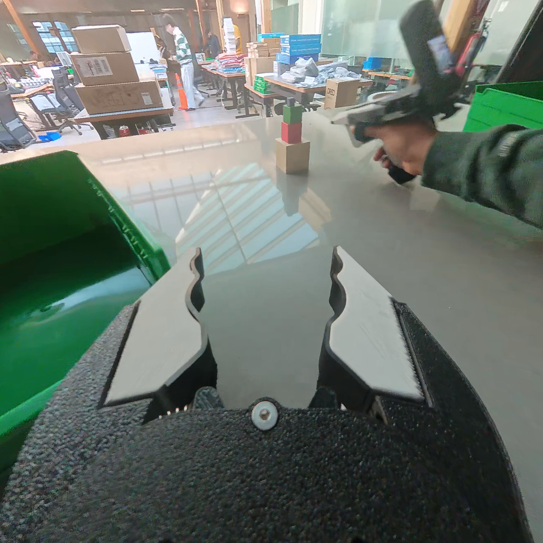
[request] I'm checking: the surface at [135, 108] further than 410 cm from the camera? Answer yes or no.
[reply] No.
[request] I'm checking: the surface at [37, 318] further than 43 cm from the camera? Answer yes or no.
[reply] No.
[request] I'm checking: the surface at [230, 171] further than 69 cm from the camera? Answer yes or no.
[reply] No.
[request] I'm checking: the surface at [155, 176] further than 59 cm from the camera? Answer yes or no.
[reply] No.
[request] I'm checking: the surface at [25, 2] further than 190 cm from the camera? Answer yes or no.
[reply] Yes.
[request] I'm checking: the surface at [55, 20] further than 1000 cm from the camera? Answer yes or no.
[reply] No.
